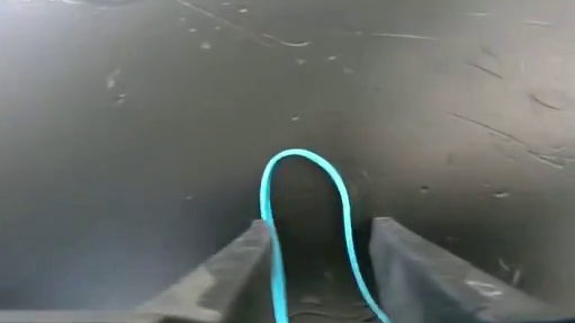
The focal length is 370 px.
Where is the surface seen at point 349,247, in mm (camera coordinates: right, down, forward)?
(18, 24, 103)

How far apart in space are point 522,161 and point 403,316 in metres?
0.05

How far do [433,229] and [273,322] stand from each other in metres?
0.06

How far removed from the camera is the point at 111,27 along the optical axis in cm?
10.8

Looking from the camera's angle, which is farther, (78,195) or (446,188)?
(78,195)

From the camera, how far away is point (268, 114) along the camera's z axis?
3.98 inches

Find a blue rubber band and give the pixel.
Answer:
[305, 236]

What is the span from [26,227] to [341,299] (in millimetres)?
107

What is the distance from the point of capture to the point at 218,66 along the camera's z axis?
10.3 cm

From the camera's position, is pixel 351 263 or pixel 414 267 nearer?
pixel 414 267

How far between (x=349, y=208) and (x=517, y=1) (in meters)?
0.06

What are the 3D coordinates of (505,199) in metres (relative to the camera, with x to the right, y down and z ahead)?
(0.055, 0.010, 0.090)

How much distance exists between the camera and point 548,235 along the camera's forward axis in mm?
88

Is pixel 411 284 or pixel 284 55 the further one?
pixel 284 55

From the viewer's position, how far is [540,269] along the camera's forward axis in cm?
9.0

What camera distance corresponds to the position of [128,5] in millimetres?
106

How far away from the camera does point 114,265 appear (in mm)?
117

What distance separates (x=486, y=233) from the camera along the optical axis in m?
0.09
